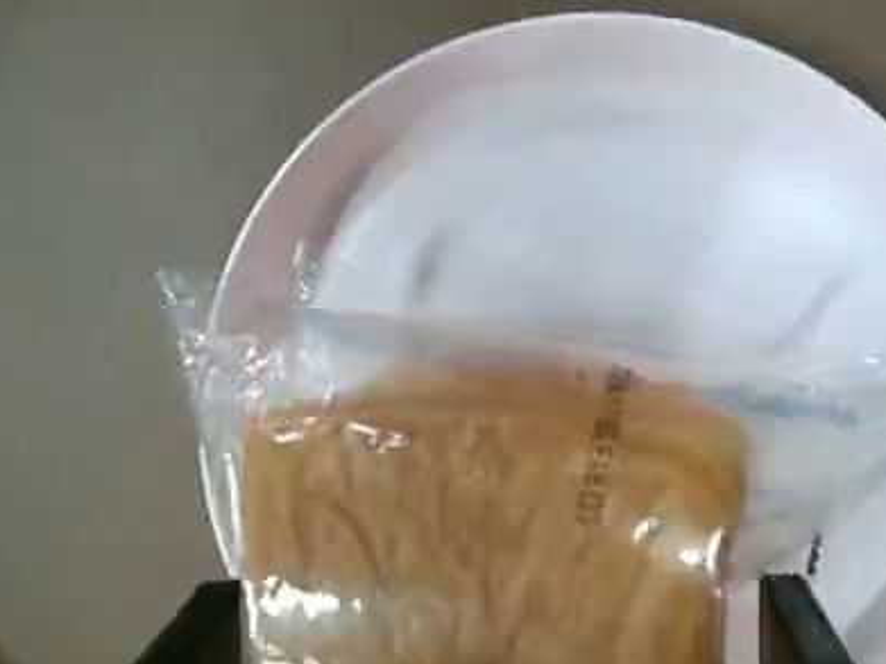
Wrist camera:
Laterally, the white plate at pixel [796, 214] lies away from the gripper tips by 6cm to the right.
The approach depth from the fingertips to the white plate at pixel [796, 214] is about 5cm.
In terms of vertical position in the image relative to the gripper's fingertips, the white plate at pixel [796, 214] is further up.
